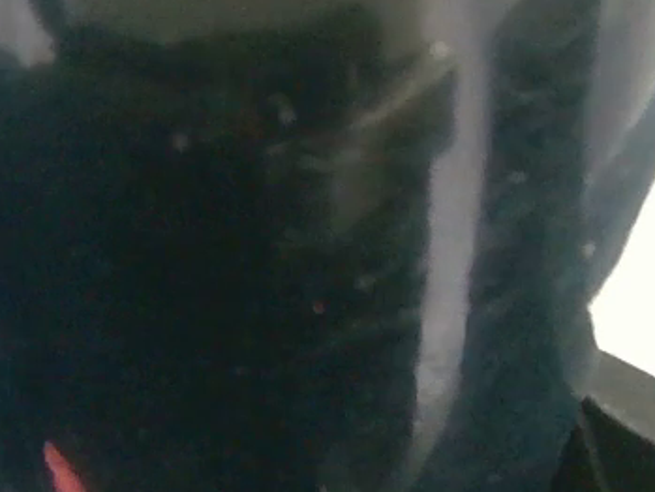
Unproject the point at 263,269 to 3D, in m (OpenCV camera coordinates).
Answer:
(-0.004, 0.001, 0.052)

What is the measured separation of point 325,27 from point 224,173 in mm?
11

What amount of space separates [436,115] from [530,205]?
11 mm

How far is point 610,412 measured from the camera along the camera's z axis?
0.279 ft

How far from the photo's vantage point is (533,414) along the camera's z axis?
0.072m

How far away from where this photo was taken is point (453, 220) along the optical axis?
2.13 inches

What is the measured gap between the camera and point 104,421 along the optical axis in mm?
60

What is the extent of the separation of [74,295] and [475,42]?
3.1cm

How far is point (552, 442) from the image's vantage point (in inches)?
3.16

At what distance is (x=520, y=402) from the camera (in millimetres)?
70

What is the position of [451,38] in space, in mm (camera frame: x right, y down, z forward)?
(7, -12, 47)

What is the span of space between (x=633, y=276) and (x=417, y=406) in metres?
0.264

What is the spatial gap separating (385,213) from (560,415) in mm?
37

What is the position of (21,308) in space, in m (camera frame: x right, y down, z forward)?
(-0.021, 0.004, 0.055)

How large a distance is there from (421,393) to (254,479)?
0.046ft

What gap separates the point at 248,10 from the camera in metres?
0.044

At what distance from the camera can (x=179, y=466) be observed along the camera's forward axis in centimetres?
6.2

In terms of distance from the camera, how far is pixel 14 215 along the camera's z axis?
0.051 meters
